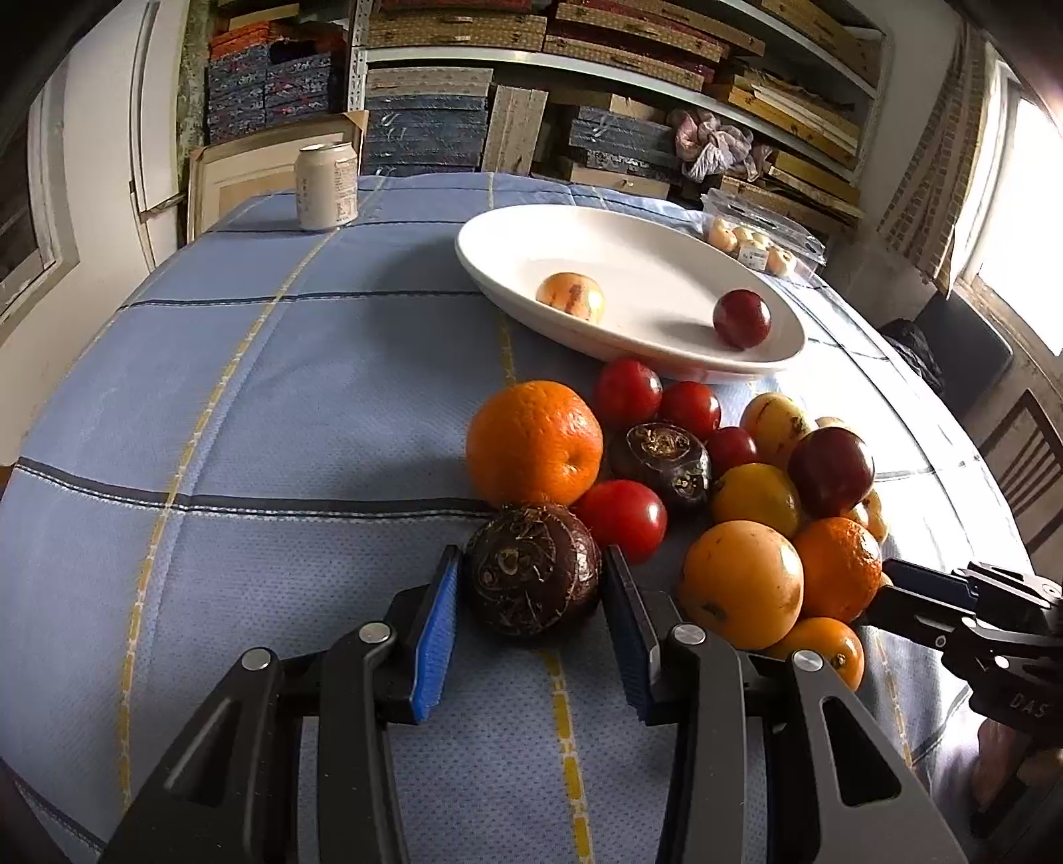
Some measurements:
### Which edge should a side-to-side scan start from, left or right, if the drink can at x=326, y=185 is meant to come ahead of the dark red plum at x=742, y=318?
left

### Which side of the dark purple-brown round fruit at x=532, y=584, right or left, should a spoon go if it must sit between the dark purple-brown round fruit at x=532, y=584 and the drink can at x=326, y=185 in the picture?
left

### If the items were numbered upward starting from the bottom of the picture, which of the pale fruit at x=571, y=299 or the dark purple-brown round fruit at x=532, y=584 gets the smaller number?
the dark purple-brown round fruit

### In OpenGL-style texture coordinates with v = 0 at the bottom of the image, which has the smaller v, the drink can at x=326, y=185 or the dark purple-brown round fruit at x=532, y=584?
the dark purple-brown round fruit

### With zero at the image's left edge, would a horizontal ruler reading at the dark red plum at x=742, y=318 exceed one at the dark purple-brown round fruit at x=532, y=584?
yes

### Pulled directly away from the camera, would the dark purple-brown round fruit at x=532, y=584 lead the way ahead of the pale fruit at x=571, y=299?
no

